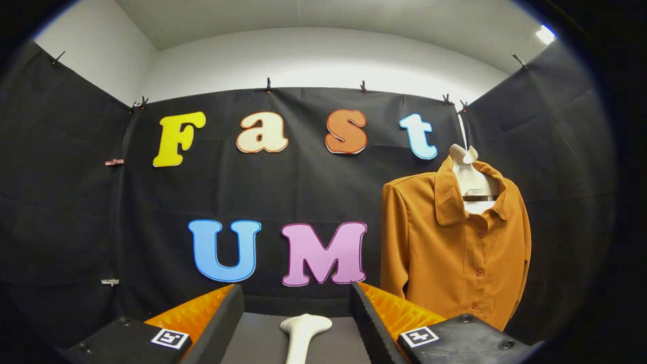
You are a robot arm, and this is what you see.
- z offset the surface at (194,121) from the surface at (454,190) (millimetres): 549
- the surface at (252,354) depth from viewpoint (millimetres): 284
- the surface at (279,193) distance from viewpoint (millimetres): 904
- the surface at (483,146) depth estimate (millimetres): 958
